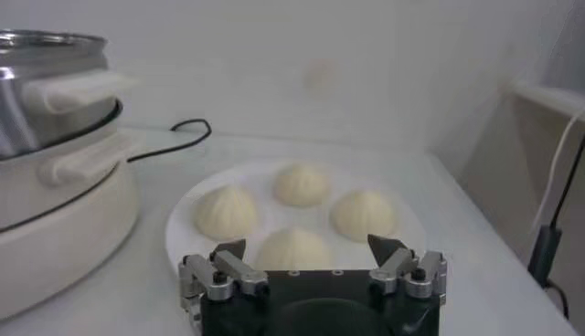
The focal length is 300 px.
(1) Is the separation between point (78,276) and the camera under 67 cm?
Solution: yes
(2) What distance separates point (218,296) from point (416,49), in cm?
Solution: 56.1
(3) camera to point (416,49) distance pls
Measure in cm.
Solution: 54.9
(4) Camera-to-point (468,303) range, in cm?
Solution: 34.0
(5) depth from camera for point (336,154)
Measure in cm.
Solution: 63.6
